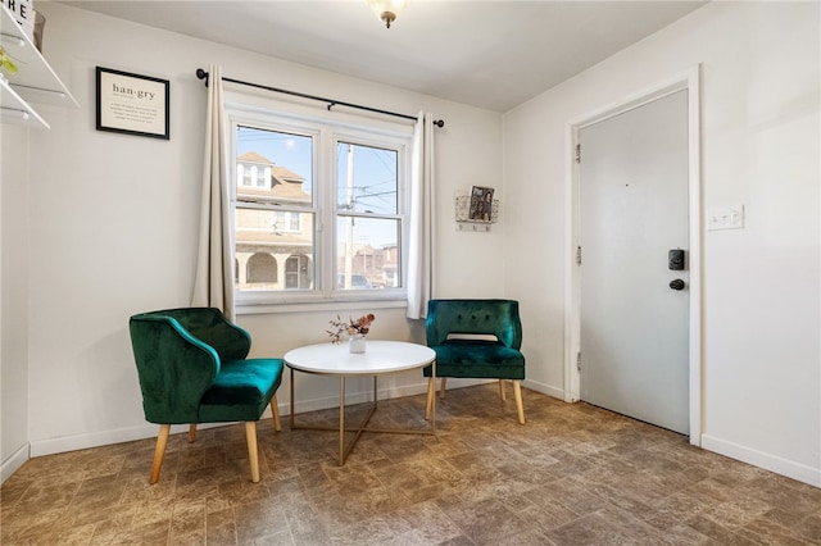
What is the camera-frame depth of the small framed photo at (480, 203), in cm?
366.2
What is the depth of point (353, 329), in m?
2.56
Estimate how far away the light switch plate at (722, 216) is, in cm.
221.3
